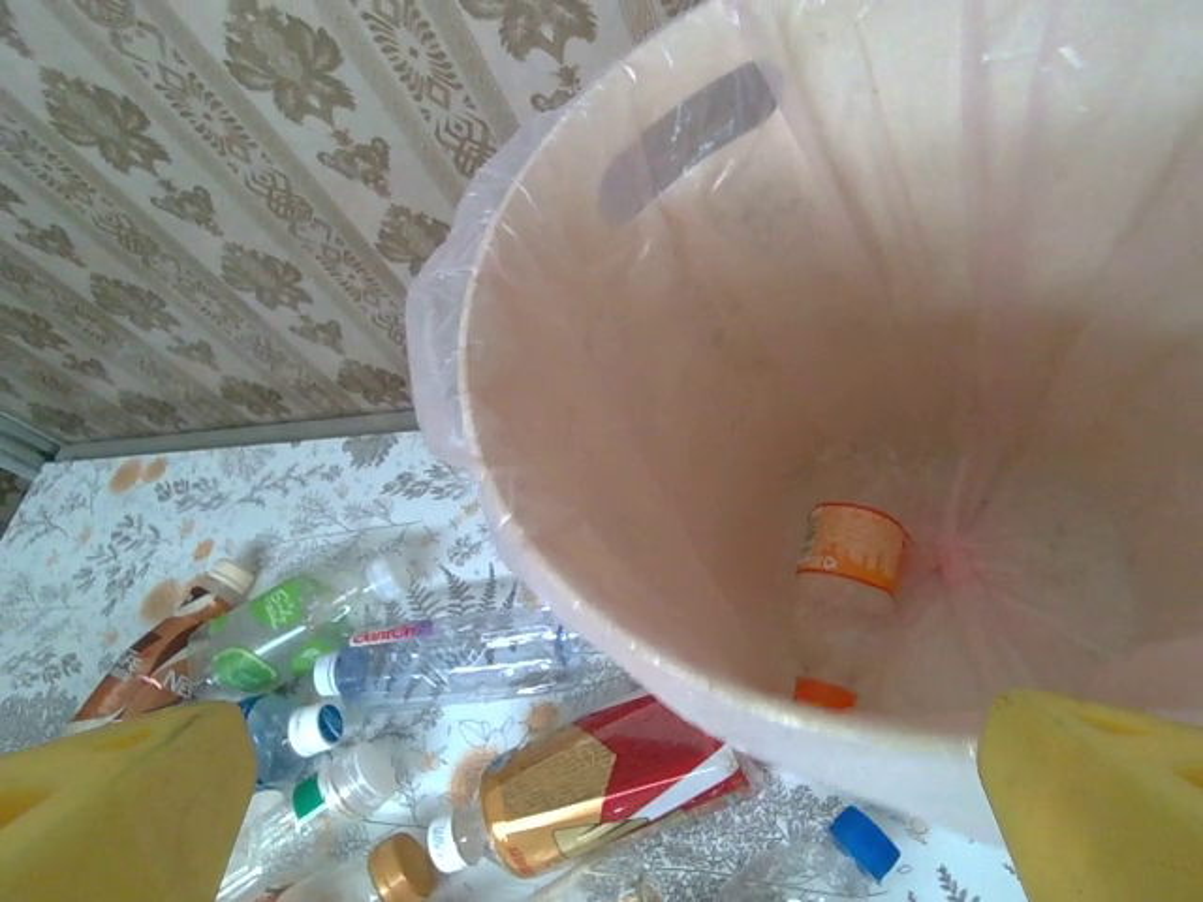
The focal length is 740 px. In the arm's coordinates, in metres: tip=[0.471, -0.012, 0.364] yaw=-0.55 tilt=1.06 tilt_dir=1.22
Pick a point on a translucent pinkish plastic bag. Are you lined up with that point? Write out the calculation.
Translucent pinkish plastic bag: pixel (837, 248)
Spot straight below the gripper: (842, 876)
Offset right in the image ≈ 0.056 m
Offset up in the image ≈ 0.237 m
Image right, in the arm's axes = (cos(yaw), sin(yaw)) = (cos(-0.55), sin(-0.55)) = (0.853, -0.523)
Image up, in the arm's axes = (-sin(yaw), cos(yaw)) = (0.523, 0.853)
Move = offset right * image right + offset up * image up = 0.056 * (0.853, -0.523) + 0.237 * (0.523, 0.853) = (0.172, 0.173) m
New position = tip + move = (0.471, -0.012) + (0.172, 0.173) = (0.643, 0.161) m
Distance to move = sqrt(0.172^2 + 0.173^2) = 0.244 m
Lined up (within 0.02 m)? 0.244 >= 0.02, so no
